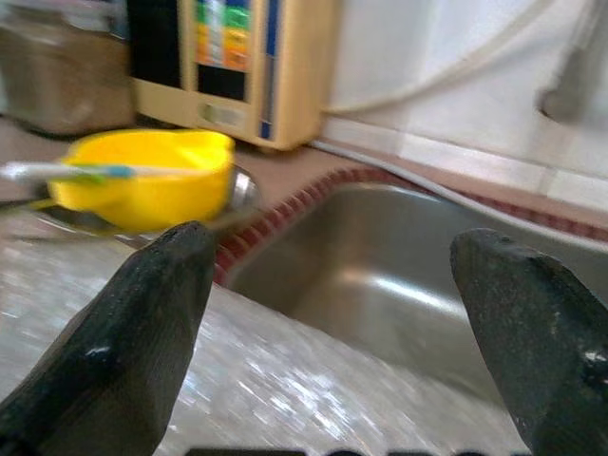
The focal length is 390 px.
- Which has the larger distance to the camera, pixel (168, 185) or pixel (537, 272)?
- pixel (168, 185)
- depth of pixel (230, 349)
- 15.0 centimetres
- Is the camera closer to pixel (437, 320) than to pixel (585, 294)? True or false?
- false
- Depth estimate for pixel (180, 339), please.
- 7.9 centimetres
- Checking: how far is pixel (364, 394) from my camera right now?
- 13.9 centimetres
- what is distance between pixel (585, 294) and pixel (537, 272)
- 0.8 centimetres
